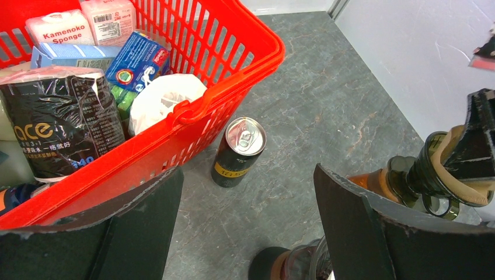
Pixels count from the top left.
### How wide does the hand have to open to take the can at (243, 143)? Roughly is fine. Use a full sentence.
In reality, the can at (243, 143) is 0.05 meters wide.

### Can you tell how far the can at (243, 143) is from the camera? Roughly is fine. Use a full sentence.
The can at (243, 143) has a depth from the camera of 0.32 meters.

